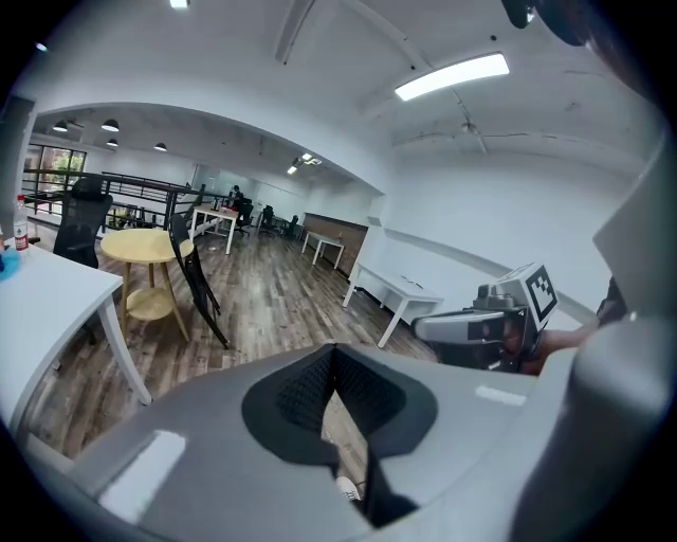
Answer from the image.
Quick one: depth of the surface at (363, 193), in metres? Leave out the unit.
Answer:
4.1
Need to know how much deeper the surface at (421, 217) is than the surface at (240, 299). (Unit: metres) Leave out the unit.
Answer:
0.8
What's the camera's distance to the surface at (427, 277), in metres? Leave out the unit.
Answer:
2.3
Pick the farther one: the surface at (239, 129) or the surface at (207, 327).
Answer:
surface at (239, 129)
